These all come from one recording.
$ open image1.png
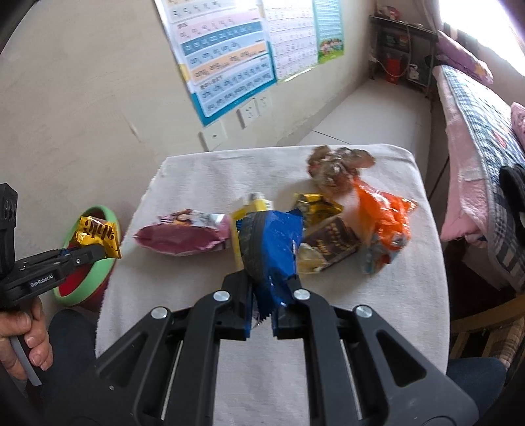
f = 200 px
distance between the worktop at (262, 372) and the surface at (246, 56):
32 inches
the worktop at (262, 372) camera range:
7 inches
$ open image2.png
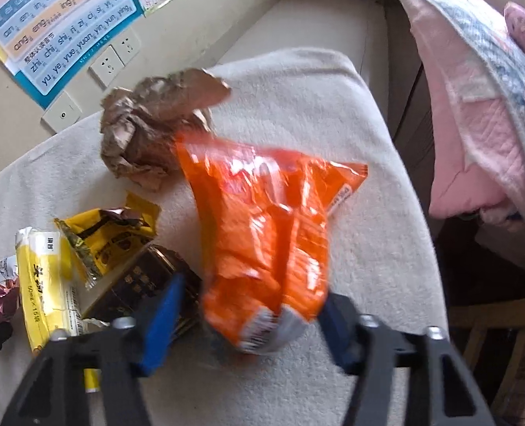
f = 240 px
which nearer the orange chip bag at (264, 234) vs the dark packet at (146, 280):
the orange chip bag
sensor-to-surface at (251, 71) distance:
8 inches
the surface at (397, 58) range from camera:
25 inches
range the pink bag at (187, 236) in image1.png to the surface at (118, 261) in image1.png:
7 inches
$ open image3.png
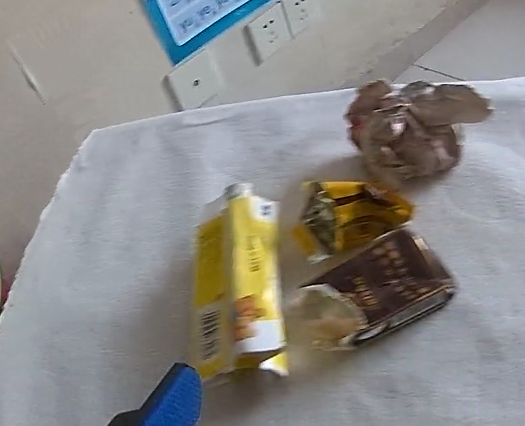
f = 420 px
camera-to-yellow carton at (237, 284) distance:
9 inches
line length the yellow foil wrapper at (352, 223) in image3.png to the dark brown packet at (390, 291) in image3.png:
2 inches
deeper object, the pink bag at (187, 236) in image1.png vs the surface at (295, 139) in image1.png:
the surface at (295, 139) in image1.png
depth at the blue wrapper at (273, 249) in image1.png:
4 inches
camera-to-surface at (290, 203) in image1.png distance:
12 inches
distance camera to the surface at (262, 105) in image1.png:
29 inches
